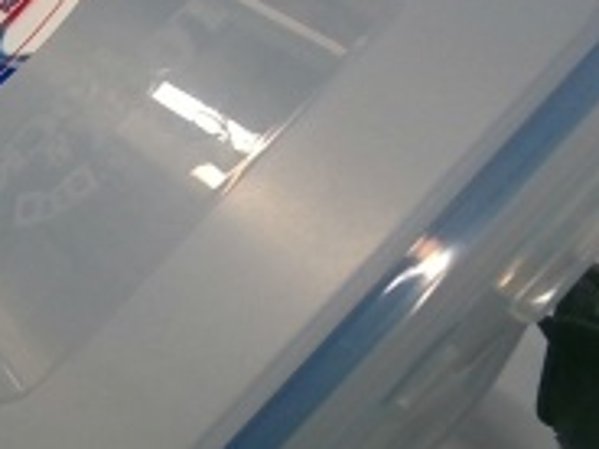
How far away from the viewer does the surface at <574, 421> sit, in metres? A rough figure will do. 0.09 m.
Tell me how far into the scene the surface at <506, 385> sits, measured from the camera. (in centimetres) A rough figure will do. 14 cm.
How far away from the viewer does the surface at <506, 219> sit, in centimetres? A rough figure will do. 9 cm.
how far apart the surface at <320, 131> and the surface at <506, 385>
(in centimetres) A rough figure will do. 7 cm.
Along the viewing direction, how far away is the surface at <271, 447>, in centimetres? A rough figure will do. 8 cm.
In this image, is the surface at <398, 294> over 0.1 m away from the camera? Nope.
